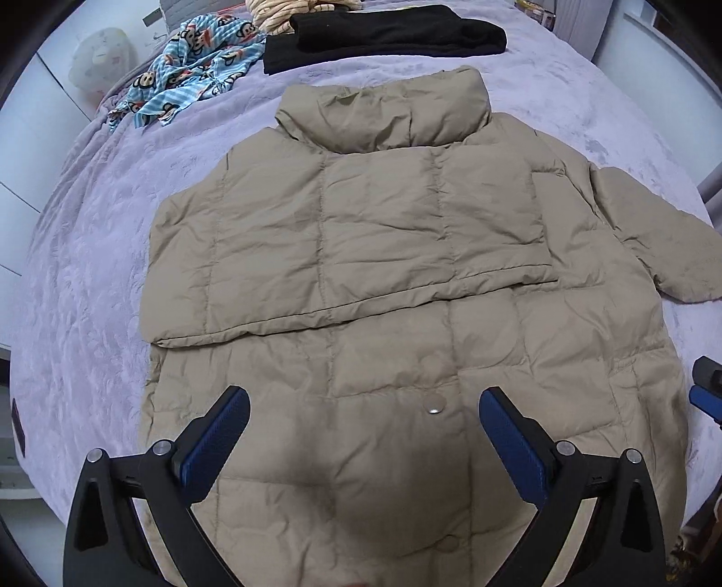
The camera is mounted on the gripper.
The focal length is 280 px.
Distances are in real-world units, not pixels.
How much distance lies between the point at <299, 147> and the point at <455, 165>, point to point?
6.1 in

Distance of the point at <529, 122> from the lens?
10.5 in

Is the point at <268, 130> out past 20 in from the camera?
No

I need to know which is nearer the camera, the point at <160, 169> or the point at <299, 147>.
The point at <299, 147>

